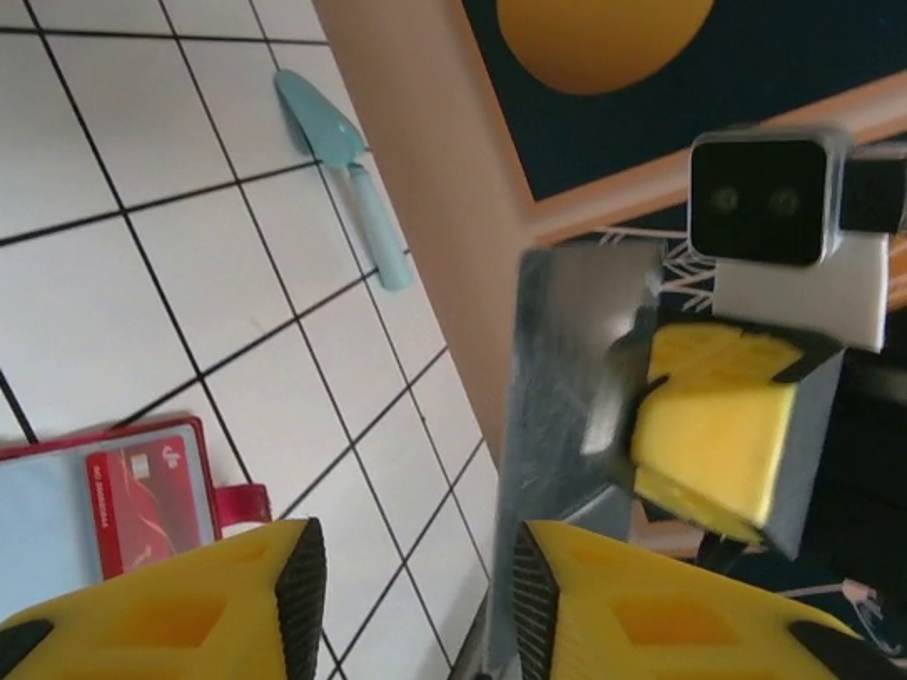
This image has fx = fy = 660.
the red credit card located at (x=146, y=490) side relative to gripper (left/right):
left
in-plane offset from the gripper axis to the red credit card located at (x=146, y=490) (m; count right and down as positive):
(-0.128, 0.145)
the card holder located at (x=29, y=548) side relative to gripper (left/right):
left
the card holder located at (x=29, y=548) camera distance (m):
0.264
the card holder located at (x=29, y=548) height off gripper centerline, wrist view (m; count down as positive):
0.132
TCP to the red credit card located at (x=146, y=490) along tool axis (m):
0.174
